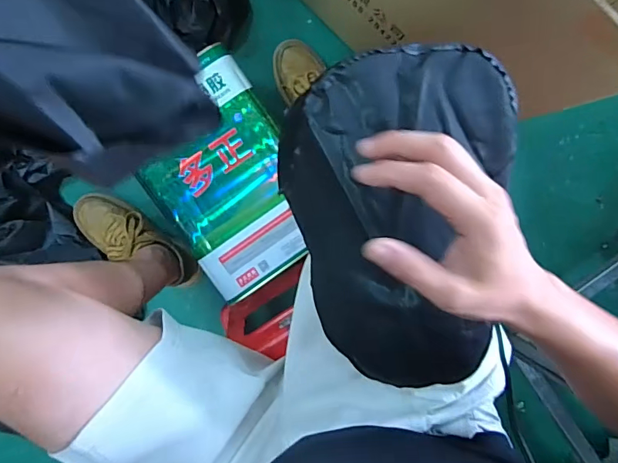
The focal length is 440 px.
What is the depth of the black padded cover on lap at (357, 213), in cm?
43.0
